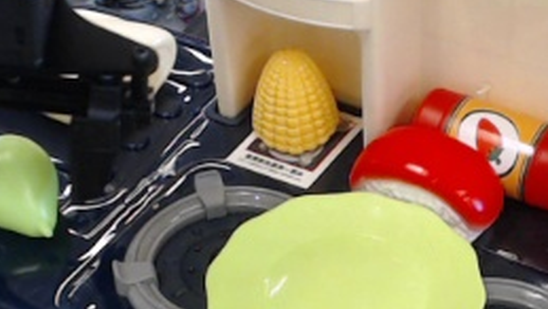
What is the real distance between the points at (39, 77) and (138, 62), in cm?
3.9
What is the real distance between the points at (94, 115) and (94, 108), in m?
0.002
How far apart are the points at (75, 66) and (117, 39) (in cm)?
2.0
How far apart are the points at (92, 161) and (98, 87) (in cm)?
3.1
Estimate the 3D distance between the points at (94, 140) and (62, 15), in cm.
4.4
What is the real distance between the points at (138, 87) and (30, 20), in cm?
4.8
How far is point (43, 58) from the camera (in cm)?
43.5
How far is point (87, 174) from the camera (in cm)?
47.1
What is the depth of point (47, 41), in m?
0.440
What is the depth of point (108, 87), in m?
0.447
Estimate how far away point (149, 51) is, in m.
0.446
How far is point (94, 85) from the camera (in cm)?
44.7
